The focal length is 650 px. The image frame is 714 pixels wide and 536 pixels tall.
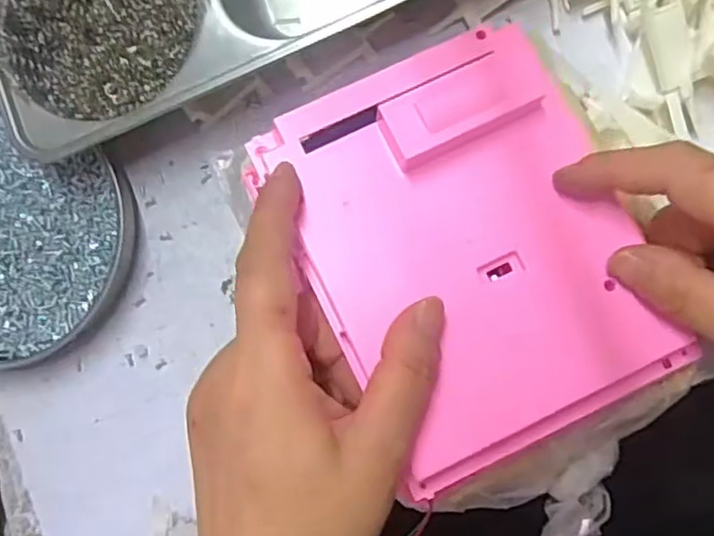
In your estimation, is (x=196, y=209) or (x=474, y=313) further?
(x=196, y=209)

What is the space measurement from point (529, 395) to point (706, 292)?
0.235ft

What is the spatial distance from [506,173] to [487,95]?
32 mm

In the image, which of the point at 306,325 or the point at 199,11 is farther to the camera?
the point at 199,11

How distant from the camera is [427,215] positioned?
25.4 centimetres

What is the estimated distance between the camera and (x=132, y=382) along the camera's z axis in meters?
0.337

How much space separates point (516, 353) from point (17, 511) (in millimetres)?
274

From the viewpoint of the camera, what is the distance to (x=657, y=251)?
0.233m

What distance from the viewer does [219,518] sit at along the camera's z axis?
8.62 inches

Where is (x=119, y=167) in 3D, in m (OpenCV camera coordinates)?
(-0.125, -0.053, 0.341)

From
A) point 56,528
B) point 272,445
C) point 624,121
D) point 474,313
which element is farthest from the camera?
point 56,528

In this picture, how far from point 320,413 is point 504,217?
0.105 m

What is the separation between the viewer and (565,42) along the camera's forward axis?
31.9 cm

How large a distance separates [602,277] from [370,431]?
0.108 metres

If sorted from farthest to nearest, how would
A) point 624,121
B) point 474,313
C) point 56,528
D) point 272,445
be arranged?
1. point 56,528
2. point 624,121
3. point 474,313
4. point 272,445

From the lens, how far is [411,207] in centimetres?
25.5

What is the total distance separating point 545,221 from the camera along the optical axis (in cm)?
25.3

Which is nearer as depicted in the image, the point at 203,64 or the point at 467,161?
the point at 467,161

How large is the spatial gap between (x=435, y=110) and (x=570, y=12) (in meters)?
0.125

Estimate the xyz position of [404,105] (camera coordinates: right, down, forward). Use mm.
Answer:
(18, -61, 244)

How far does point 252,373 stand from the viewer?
0.699 ft

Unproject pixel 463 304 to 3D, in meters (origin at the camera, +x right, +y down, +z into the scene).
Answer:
(0.041, 0.014, 0.250)

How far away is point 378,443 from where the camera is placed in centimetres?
21.6
